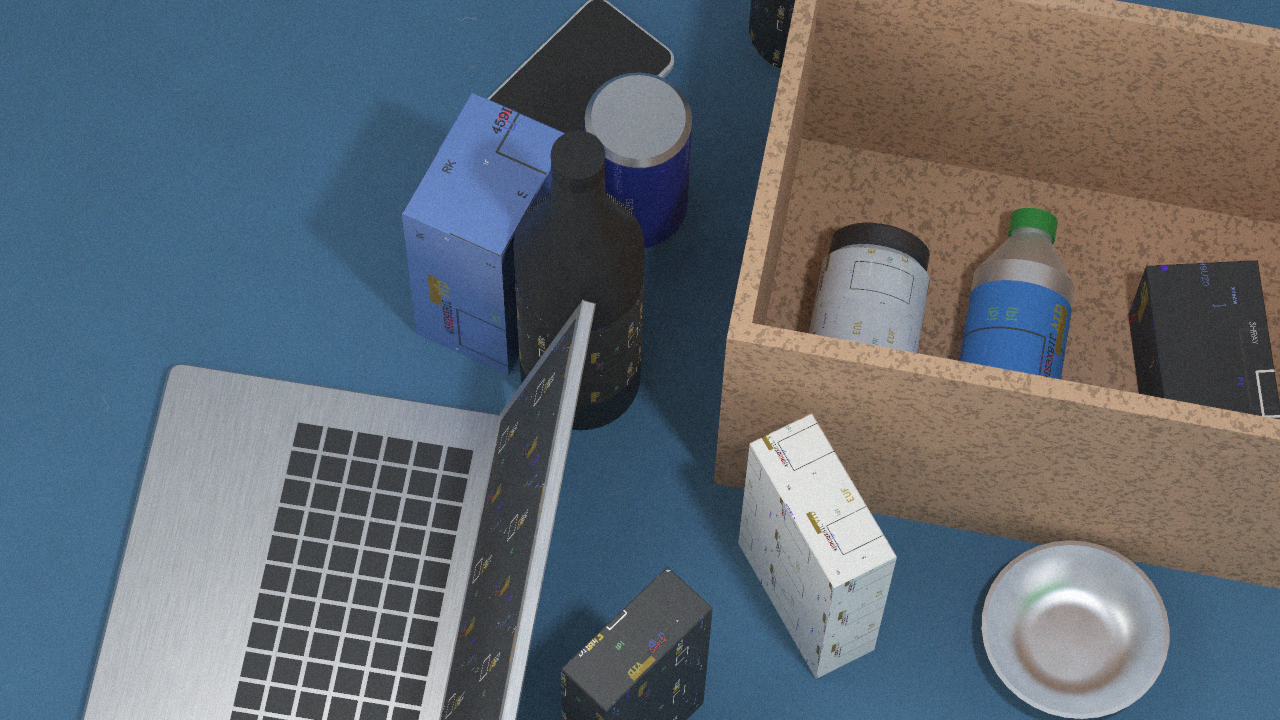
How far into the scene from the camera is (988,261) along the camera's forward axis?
202.3cm

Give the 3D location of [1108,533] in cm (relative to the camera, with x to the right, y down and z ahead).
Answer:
(28.5, 10.5, 196.9)

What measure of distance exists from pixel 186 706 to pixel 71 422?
0.207 m

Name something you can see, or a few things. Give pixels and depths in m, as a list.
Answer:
- bottle (576, 267): 1.843 m
- box (643, 659): 1.789 m

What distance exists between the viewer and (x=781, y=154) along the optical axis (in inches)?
73.45

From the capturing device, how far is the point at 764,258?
6.032 ft

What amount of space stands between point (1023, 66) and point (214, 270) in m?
0.530

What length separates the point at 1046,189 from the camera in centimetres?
210.2

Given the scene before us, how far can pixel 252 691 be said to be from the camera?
194.7cm

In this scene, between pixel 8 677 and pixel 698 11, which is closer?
pixel 8 677

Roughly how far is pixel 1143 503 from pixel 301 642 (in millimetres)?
512

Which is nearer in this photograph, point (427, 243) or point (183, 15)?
point (427, 243)

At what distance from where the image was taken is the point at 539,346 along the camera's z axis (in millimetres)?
1935

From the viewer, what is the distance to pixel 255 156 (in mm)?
2108

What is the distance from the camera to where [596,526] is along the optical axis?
2007 millimetres

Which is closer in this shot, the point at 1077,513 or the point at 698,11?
the point at 1077,513

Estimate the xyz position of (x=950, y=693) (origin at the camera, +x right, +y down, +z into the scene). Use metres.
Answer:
(0.188, 0.202, 1.966)

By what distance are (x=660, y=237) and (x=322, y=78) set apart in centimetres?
25.3
